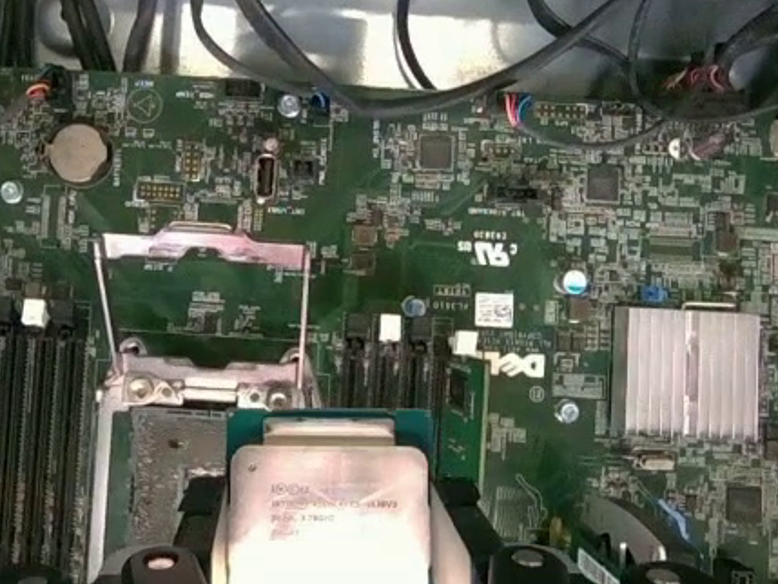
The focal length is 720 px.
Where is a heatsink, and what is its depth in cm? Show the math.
Position in the image: (686, 370)
Endpoints: (612, 371), (758, 376)
Size in the image = √((758 − 612)² + (376 − 371)²) = 146 px
Real size ≈ 4.7 cm
Distance from the camera = focal length × real size ÷ size in the image = 720 × 4.7 ÷ 146 = 23.2 cm
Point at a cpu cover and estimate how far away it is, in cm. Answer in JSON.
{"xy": [205, 240], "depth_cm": 24.1}
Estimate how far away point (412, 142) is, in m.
0.25
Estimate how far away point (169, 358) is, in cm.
24.1
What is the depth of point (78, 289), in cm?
24.7
